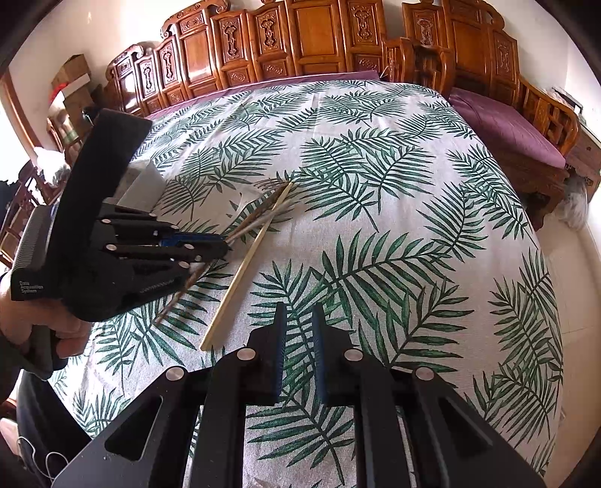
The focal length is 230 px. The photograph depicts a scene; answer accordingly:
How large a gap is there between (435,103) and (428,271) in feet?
1.45

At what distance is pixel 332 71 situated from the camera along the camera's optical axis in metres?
0.90

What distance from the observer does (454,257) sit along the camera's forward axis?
17.5 centimetres

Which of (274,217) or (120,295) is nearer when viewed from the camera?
(120,295)

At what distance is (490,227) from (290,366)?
23.9cm

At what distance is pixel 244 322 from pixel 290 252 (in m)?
0.07

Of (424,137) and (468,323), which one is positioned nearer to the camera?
(468,323)

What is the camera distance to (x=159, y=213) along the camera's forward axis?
273 millimetres

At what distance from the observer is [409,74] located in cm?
45.5

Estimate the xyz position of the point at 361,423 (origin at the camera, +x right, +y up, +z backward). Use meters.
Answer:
(0.018, -0.048, -0.051)

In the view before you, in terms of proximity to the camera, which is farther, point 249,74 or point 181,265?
point 249,74

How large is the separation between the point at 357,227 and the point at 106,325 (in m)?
0.30

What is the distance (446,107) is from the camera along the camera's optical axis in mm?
355

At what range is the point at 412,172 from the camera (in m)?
0.24

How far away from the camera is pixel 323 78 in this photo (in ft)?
2.77

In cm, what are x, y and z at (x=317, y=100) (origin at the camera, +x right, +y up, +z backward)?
(3.9, 32.0, -40.6)

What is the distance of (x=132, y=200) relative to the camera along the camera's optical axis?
24.1 centimetres
